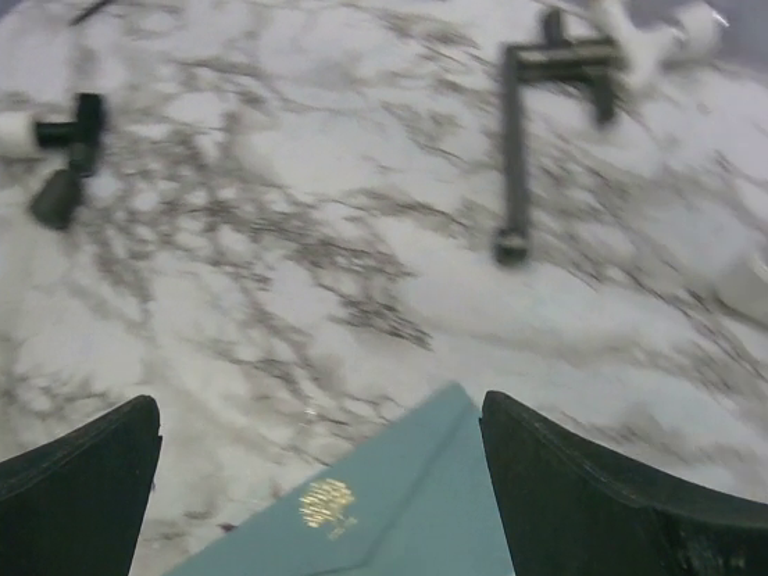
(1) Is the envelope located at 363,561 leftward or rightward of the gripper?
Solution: Right, judging by the image.
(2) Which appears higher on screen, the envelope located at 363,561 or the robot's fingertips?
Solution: The robot's fingertips are higher in the picture.
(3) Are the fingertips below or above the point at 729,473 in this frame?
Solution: In the frame, the fingertips are above the point at 729,473.
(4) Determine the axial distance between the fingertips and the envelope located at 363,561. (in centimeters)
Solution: 2.3 cm.
